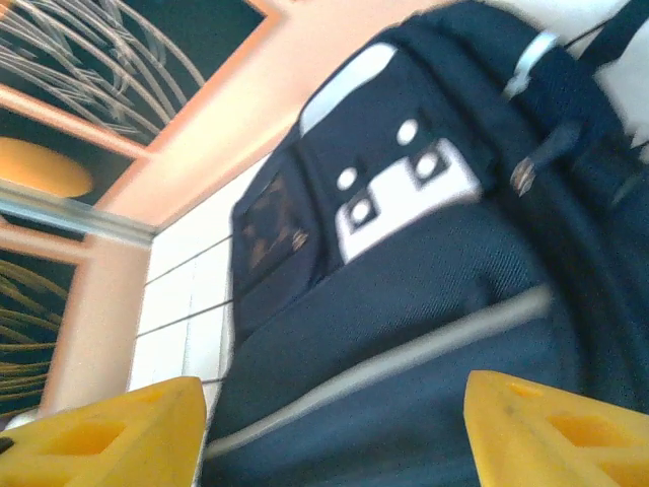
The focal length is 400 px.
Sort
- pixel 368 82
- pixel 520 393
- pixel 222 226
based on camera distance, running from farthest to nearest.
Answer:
pixel 222 226 → pixel 368 82 → pixel 520 393

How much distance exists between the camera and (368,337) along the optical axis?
0.807 feet

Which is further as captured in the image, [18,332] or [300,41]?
[18,332]

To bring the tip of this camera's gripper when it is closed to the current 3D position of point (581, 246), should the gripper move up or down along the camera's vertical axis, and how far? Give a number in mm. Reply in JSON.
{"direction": "up", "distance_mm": 35}

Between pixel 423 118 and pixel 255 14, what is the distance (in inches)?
9.41

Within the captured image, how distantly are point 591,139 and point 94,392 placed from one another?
0.807 meters

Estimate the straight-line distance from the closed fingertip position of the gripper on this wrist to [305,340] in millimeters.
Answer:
192

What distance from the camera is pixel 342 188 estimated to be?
13.23 inches

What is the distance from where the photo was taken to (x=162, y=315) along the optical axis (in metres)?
0.677

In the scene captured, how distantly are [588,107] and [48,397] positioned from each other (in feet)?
2.710

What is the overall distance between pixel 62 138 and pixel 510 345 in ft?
2.175

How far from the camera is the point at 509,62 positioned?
264 mm

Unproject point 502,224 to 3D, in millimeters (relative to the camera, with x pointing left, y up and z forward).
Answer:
(-96, 12, 215)

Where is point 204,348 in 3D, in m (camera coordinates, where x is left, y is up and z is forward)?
(0.164, -0.137, 0.546)

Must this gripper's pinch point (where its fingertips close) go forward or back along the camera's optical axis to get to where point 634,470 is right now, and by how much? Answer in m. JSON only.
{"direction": "back", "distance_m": 0.036}

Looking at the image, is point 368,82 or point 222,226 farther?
point 222,226

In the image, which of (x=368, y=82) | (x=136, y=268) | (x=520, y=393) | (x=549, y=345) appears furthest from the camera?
(x=136, y=268)

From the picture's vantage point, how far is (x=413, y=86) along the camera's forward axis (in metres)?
0.310

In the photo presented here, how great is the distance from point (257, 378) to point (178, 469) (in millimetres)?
230

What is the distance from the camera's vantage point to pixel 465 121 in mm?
270

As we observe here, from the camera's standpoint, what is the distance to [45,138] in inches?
23.37

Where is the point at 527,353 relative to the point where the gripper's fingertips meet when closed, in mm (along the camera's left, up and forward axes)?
(-92, -14, 90)

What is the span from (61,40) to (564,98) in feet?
1.654

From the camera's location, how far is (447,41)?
296 mm

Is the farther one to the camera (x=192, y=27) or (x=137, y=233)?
(x=137, y=233)

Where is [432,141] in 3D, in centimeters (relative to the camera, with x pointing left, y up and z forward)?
(-7.7, 7.5, 28.2)

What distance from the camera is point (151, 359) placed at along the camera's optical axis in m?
0.661
